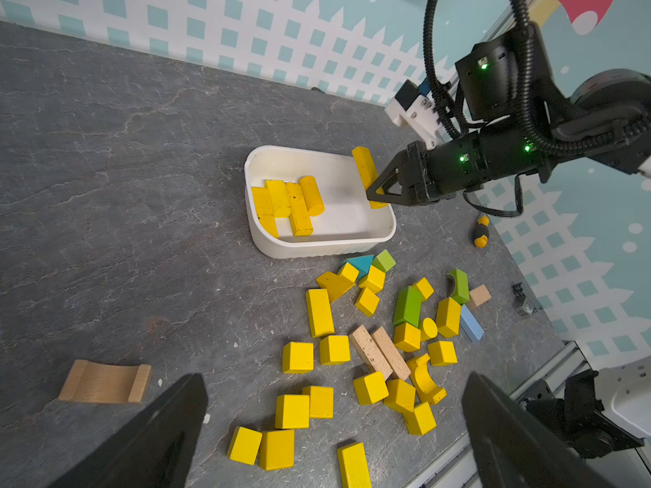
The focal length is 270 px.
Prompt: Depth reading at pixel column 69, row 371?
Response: approx. 10.3 inches

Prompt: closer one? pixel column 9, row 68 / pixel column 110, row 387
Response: pixel column 110, row 387

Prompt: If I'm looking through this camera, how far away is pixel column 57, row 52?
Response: approx. 15.8 inches

